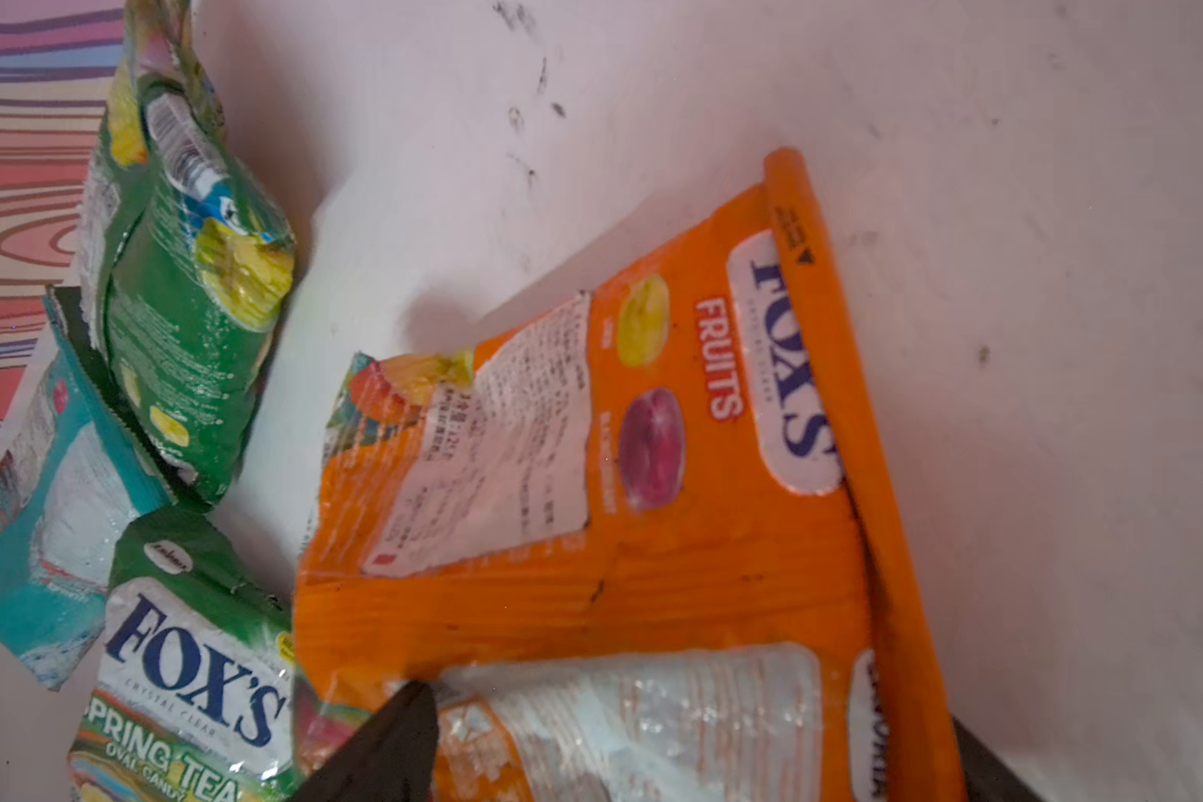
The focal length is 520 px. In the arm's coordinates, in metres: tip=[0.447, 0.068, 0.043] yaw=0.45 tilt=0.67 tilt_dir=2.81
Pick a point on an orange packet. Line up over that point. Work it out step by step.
Orange packet: at (661, 464)
Spot straight below the gripper: (722, 643)
Error right in the image: about 0.003 m
Error up in the image: about 0.042 m
Image right, in the arm's axes = (cos(yaw), sin(yaw)) = (cos(0.45), sin(0.45)) = (0.900, 0.435)
Image up, in the arm's axes = (-sin(yaw), cos(yaw)) = (-0.435, 0.900)
Move = error right * image right + error up * image up = 0.003 * (0.900, 0.435) + 0.042 * (-0.435, 0.900) = (-0.016, 0.039) m
Target = tip + move = (0.447, 0.068) + (-0.016, 0.039) = (0.431, 0.107) m
Length of the move = sqrt((-0.016)^2 + 0.039^2) = 0.042 m
Already lined up (within 0.02 m)? 0.042 >= 0.02, so no
